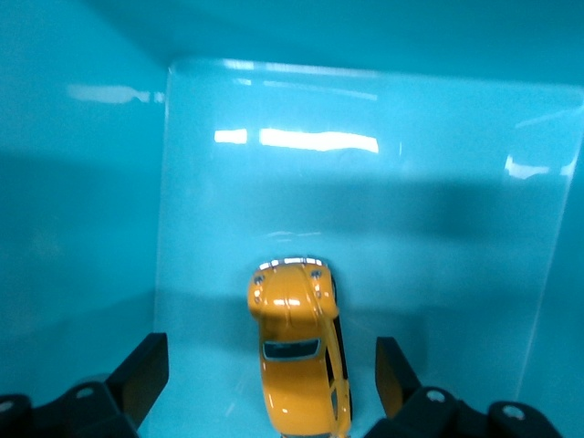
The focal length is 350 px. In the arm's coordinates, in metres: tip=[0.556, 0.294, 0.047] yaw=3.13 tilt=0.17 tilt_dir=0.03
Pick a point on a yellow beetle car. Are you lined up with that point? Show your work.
Yellow beetle car: at (290, 294)
Going straight down, the gripper lands at: (280, 341)
Gap right in the image ≈ 0.004 m
Gap up in the image ≈ 0.023 m
Image right, in the arm's axes = (cos(yaw), sin(yaw)) = (cos(3.13), sin(3.13)) = (-1.000, 0.012)
Image up, in the arm's axes = (-sin(yaw), cos(yaw)) = (-0.012, -1.000)
Move = gap right × image right + gap up × image up = 0.004 × (-1.000, 0.012) + 0.023 × (-0.012, -1.000) = (-0.004, -0.023) m
Target = tip + move = (0.556, 0.294) + (-0.004, -0.023) = (0.552, 0.271) m
Distance to move = √((-0.004)² + (-0.023)²) = 0.023 m
Lined up (within 0.02 m)? 0.023 ≥ 0.02, so no
